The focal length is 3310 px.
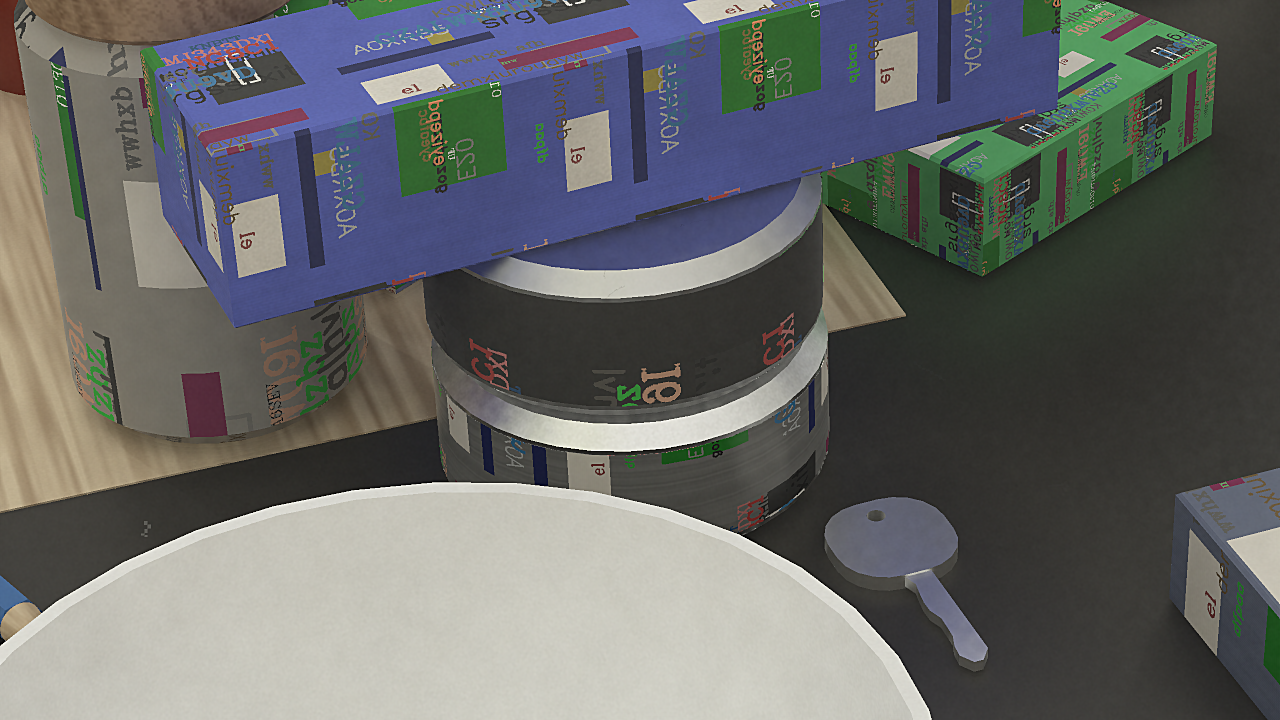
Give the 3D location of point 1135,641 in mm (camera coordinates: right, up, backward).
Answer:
(100, -57, -666)

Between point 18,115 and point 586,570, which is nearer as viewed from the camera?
point 586,570

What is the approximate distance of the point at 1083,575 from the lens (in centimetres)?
68.5

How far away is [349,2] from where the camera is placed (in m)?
0.672

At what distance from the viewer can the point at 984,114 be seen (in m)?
0.695

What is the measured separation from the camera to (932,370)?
29.51 inches

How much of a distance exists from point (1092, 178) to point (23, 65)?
0.850 ft

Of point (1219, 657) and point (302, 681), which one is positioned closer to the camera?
point (302, 681)

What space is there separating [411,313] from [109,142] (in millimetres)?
111

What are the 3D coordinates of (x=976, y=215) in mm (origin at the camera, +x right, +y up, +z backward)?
(78, 34, -771)

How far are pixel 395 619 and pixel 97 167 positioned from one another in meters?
0.140

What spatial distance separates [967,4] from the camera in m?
0.679

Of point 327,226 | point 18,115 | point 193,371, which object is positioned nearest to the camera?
point 327,226

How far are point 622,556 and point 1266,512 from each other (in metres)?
0.139

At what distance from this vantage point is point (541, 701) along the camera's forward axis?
609 mm

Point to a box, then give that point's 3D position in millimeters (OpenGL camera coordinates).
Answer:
[544, 122], at (-19, 47, -651)

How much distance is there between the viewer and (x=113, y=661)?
0.587 m

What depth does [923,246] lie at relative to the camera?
0.789 metres
